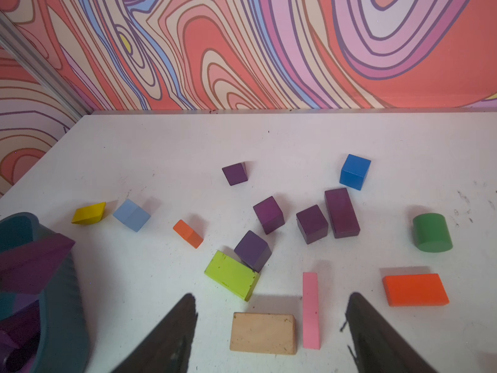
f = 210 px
Q: What's the overall length of the lime block at x=231, y=274? Roughly is fine.
A: ~6 cm
Q: checking depth order, the lime block at x=231, y=274 or the pink slab nearer the camera?
A: The pink slab
Q: what depth is the plain wooden block at x=263, y=332 at
Roughly is fine.
A: ~20 cm
Q: what is distance between the plain wooden block at x=263, y=332 and the pink slab at x=310, y=310
Roughly is fine.
A: ~5 cm
